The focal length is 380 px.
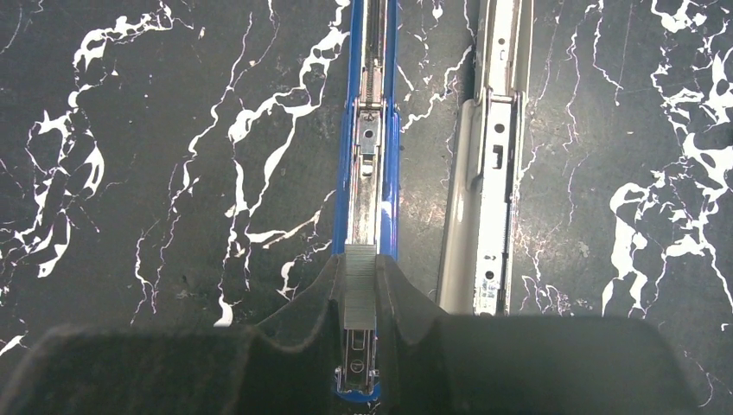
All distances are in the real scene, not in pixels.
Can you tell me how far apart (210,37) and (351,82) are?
0.10 m

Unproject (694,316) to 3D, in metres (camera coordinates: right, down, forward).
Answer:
(0.170, 0.055, 0.192)

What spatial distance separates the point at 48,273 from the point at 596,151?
0.31m

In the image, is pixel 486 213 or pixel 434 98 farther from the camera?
pixel 434 98

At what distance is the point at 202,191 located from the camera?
210 millimetres

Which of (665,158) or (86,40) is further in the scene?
(86,40)

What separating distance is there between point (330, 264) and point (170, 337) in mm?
97

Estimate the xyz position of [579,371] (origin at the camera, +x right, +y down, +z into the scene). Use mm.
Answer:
(19, 15, 34)

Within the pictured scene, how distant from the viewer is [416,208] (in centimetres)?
20.4

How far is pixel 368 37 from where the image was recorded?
0.19 meters

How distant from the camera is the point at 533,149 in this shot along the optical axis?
0.21 metres

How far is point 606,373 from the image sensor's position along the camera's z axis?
34 millimetres

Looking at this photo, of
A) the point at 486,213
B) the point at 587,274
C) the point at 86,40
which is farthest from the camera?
the point at 86,40

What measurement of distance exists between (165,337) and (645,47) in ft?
0.89

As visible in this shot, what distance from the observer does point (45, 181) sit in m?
0.21

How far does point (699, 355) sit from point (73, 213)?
346 millimetres

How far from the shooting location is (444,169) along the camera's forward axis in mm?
206

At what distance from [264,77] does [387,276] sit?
154 mm

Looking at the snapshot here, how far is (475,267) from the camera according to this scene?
0.17 metres

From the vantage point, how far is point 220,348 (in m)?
0.03

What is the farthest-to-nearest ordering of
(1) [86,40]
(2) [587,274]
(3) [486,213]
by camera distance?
(1) [86,40] > (2) [587,274] > (3) [486,213]

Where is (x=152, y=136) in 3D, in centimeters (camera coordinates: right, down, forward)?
(-12.4, -4.3, 21.5)

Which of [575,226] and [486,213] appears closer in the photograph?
[486,213]
